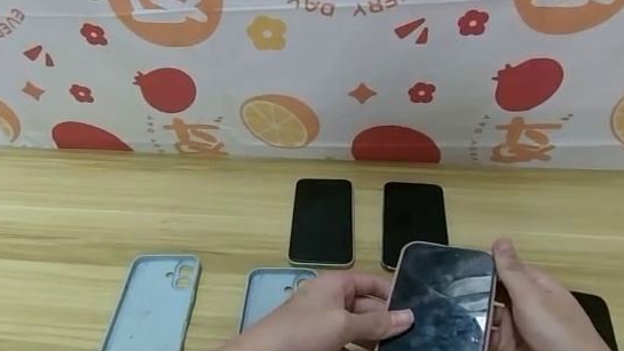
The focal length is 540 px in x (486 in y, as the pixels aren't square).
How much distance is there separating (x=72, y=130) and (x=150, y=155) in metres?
0.110

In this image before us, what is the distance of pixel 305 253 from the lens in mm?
859

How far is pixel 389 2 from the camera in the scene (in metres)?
0.544

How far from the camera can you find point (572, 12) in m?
0.556

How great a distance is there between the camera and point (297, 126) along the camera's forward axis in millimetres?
679

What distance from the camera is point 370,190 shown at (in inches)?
26.47

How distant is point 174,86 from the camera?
63.7 centimetres

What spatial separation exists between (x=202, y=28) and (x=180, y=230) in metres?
0.253

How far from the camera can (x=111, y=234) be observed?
1.981 ft

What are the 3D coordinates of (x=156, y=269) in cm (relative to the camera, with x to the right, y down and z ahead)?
(-16.4, 11.0, 56.6)

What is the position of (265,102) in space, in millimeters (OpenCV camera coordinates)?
(-56, -99, 651)

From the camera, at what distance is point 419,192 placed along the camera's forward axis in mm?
759

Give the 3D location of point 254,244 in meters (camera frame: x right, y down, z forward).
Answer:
(-0.063, 0.084, 0.595)

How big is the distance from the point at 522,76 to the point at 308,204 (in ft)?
1.269

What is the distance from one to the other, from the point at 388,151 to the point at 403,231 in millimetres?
130

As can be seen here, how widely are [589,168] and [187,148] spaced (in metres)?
0.534

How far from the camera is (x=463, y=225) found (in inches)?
24.46
